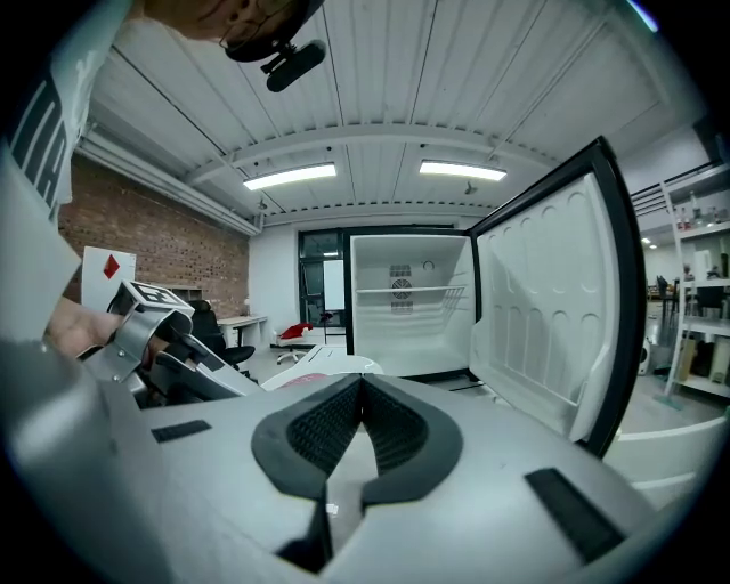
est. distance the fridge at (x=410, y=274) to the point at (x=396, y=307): 5.7 inches
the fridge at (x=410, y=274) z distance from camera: 27.0 inches
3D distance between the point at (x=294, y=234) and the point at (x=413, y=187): 101.7 inches
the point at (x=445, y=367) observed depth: 18.9 inches
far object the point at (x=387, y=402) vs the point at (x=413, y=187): the point at (x=413, y=187)
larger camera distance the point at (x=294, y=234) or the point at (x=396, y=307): the point at (x=294, y=234)
